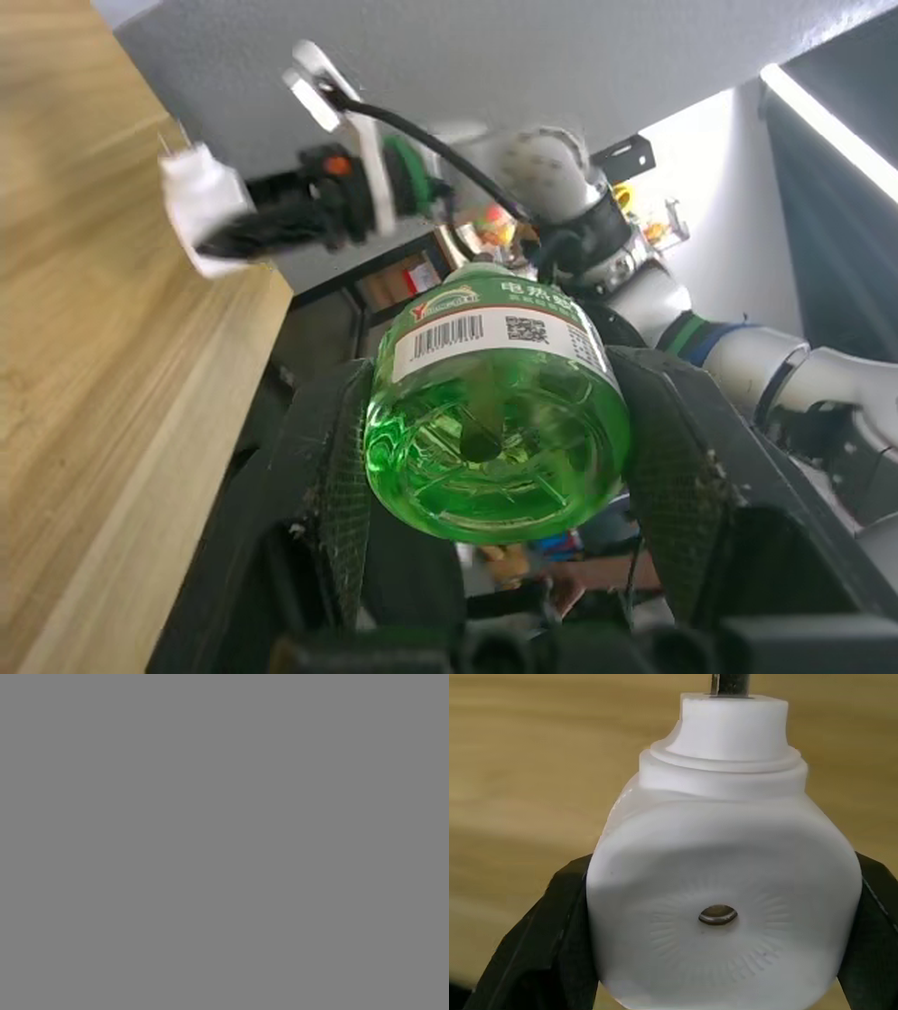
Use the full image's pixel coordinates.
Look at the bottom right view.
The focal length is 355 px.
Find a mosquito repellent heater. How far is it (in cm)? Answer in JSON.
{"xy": [724, 916], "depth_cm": 7.5}
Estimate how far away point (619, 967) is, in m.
0.076
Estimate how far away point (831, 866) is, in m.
0.067
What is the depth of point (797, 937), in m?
0.074
